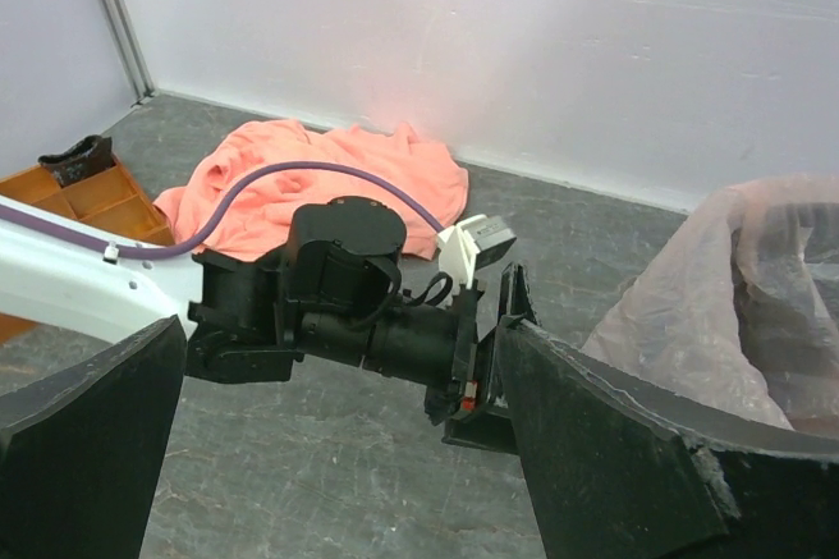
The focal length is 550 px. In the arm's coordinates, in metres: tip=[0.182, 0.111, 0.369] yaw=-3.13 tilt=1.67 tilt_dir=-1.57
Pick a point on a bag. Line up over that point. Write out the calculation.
Bag: pixel (778, 278)
Spot straight below the gripper: below the picture
Gap right in the picture ~ 0.231 m
Gap up in the picture ~ 0.114 m
Picture right, in the arm's axes = (cos(yaw), sin(yaw)) = (cos(-3.13), sin(-3.13)) = (-1.000, -0.012)
Picture up, in the arm's axes = (-sin(yaw), cos(yaw)) = (0.012, -1.000)
Move = gap right * picture right + gap up * picture up = 0.231 * (-1.000, -0.012) + 0.114 * (0.012, -1.000) = (-0.230, -0.117) m
New position = tip + move = (0.182, 0.111) + (-0.230, -0.117) = (-0.048, -0.006) m
Distance to move = sqrt((-0.230)**2 + (-0.117)**2) = 0.258 m
Already lined up (within 0.02 m)? 0.258 >= 0.02, so no
